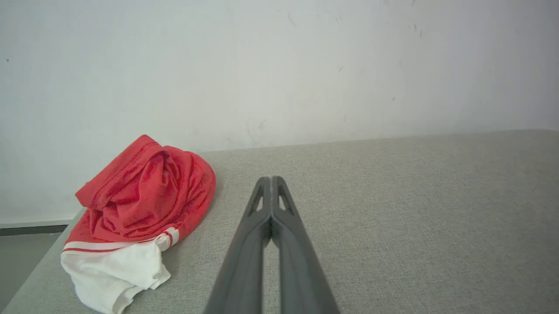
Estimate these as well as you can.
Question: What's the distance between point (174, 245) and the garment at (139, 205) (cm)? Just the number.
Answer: 6.4

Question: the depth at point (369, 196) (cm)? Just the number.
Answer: 29.9

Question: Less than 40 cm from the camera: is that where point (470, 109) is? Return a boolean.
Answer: false

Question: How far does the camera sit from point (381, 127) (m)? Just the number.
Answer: 0.610

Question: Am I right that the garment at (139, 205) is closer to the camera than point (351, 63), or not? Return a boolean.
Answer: true

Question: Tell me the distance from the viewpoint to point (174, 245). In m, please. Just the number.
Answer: 0.255

